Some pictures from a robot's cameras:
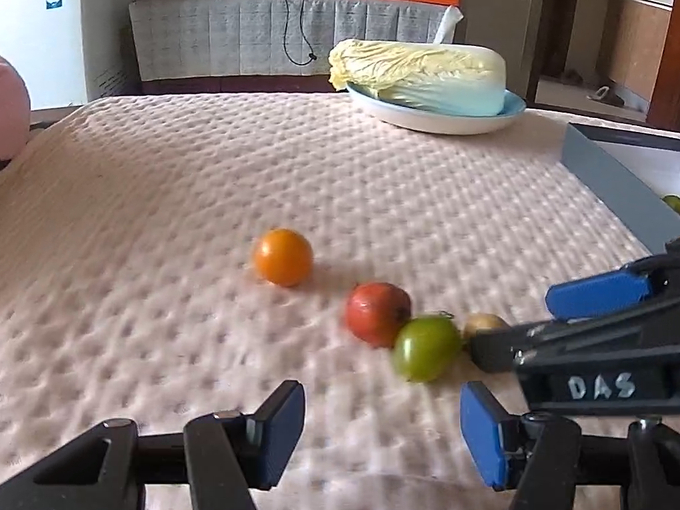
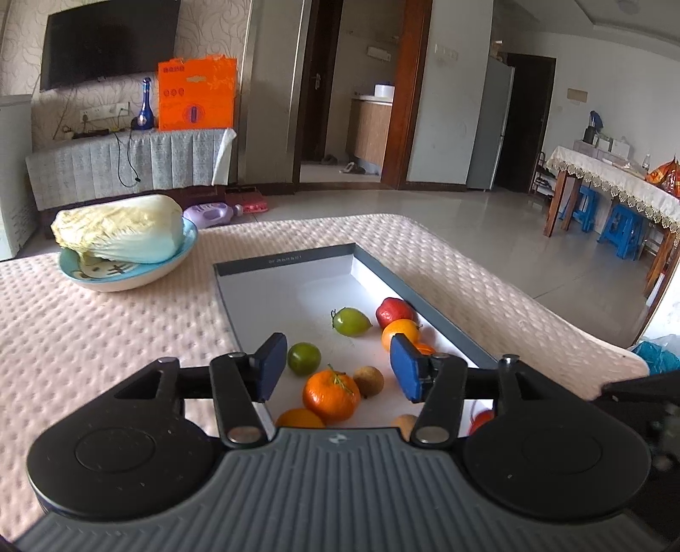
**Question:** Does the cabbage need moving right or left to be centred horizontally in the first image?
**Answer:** left

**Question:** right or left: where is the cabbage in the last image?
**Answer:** left

